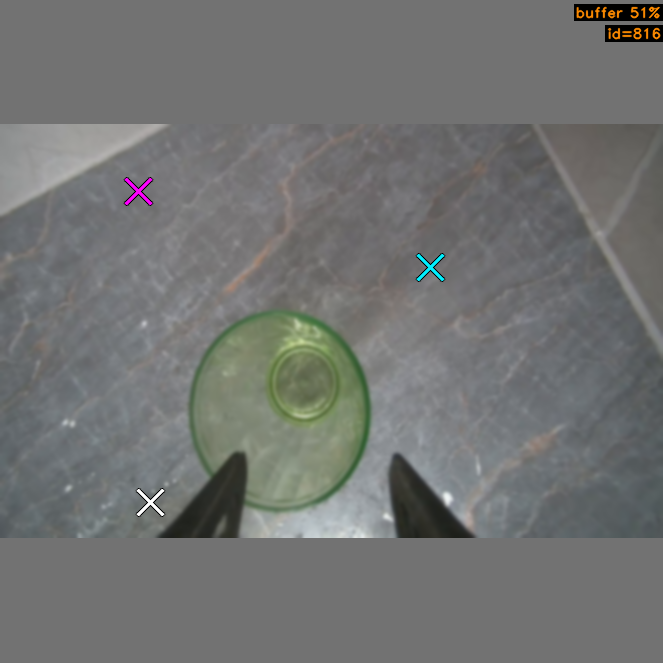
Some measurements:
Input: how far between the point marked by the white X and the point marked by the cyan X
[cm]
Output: 30.2 centimeters
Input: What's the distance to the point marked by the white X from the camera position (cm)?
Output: 20.0 centimeters
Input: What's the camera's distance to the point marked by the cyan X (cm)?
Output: 19.3 centimeters
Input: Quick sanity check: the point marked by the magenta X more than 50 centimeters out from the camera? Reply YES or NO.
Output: NO
